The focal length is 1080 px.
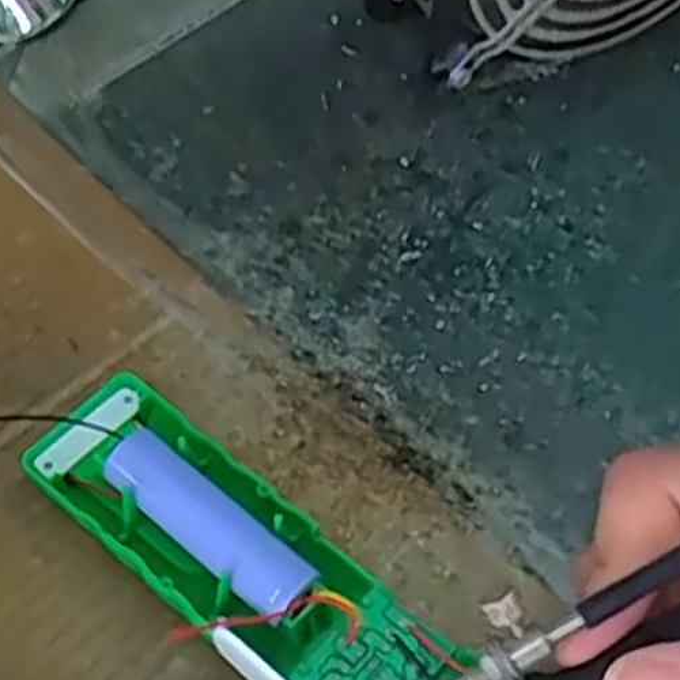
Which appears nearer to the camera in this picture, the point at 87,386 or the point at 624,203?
the point at 87,386

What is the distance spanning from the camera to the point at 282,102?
0.389 m

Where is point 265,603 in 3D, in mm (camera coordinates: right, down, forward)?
(-19, 66, 266)

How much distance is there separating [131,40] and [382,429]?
175 mm

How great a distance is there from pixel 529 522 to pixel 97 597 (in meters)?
0.128

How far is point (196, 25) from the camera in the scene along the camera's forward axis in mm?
400

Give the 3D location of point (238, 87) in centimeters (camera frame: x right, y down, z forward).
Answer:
(-3.7, -9.0, 39.0)

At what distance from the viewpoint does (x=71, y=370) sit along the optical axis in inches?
12.69

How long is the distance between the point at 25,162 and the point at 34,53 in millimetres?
52

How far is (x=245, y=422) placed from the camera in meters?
0.321

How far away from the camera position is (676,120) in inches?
15.95

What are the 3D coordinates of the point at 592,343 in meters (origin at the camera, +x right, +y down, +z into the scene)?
(0.081, 0.002, 0.357)

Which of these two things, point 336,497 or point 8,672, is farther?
point 336,497

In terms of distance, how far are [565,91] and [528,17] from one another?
40 mm

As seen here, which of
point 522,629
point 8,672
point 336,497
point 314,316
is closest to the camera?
point 522,629

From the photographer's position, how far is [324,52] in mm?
403

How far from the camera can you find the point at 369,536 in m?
0.307

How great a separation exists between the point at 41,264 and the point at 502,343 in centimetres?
15.0

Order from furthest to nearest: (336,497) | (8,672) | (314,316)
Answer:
(314,316) > (336,497) > (8,672)

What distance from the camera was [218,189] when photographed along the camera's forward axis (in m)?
0.371

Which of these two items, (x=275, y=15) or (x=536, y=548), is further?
(x=275, y=15)

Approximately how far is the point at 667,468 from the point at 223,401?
0.141 metres

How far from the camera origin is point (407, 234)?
36.8cm
